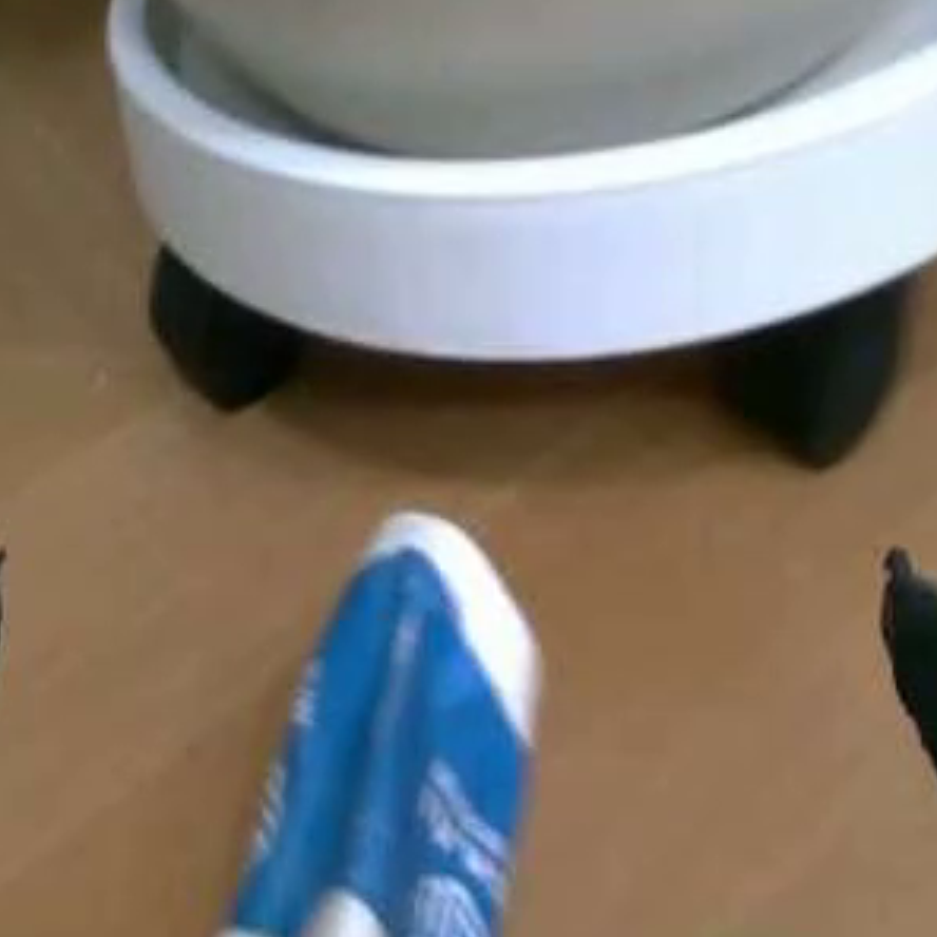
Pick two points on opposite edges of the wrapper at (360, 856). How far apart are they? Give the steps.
Real span: about 6.9 cm
Edge pixels: (255, 838), (508, 882)
Span in the image = sqrt((508 - 255)^2 + (882 - 838)^2) = 257 px
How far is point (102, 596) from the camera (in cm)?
39.0
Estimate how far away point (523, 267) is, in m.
0.300
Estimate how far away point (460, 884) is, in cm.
26.5
